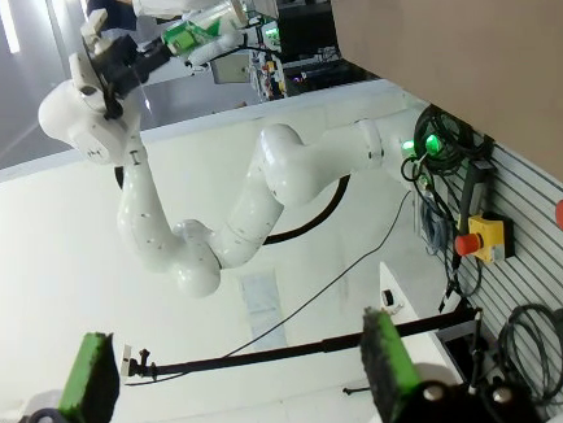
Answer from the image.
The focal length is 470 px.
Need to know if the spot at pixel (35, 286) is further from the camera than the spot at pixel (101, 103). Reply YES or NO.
YES

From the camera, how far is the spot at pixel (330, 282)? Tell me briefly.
2.37 m.

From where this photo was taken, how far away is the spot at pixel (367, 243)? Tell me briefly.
Looks like 2.30 m.

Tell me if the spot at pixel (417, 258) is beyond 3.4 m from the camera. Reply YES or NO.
NO

